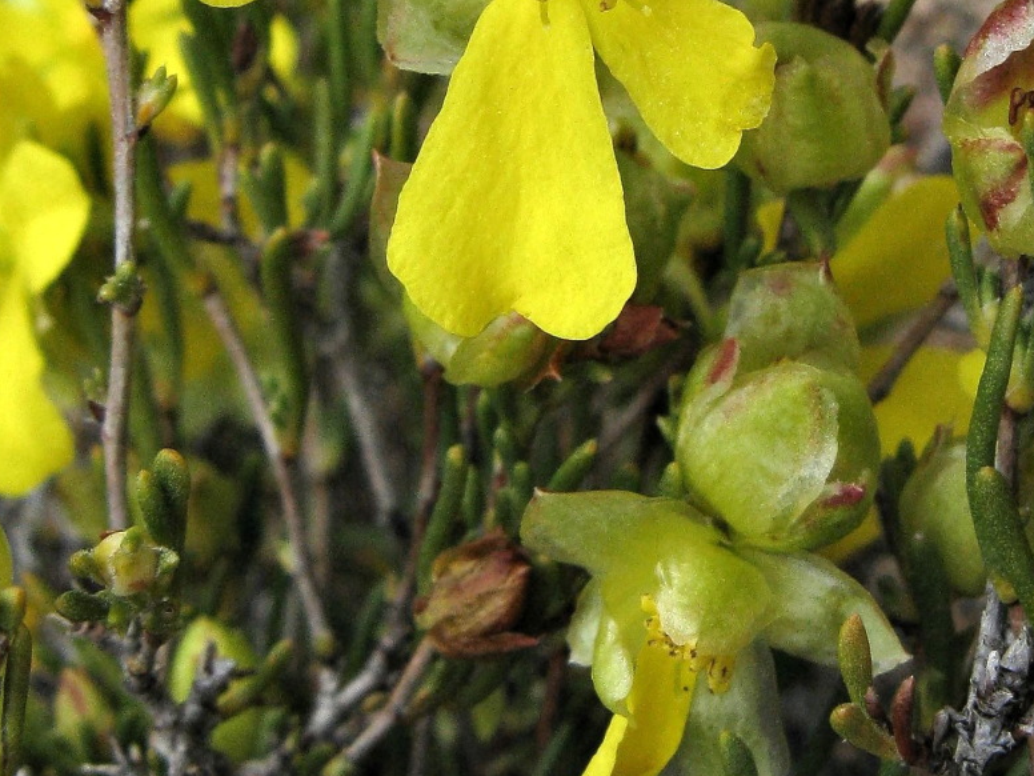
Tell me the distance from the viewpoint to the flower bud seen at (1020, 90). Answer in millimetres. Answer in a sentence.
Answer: It's about 81 millimetres away.
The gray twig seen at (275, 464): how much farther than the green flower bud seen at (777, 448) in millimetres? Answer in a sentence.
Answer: I'd say 20 millimetres.
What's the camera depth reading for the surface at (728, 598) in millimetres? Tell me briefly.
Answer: Depth: 84 millimetres.
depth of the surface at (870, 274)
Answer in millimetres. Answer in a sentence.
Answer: I'd estimate 99 millimetres.
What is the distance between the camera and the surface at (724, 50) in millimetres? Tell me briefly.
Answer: Looks like 85 millimetres.
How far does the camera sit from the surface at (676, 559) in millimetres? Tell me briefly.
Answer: Maybe 85 millimetres.
